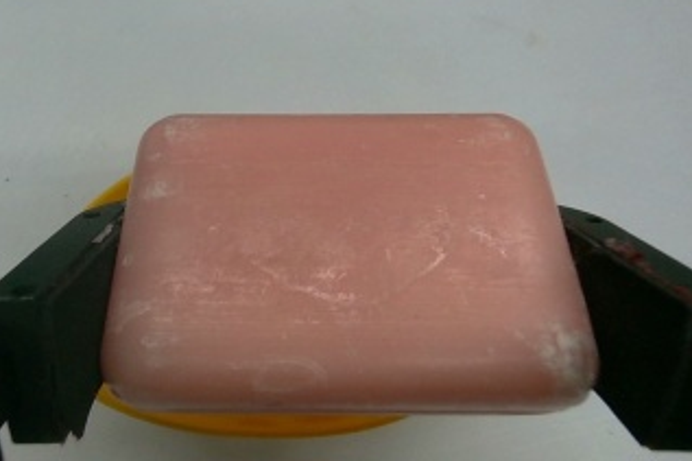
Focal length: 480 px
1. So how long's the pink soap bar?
7 centimeters
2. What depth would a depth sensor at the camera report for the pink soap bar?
7 centimeters
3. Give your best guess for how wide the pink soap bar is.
5 centimeters
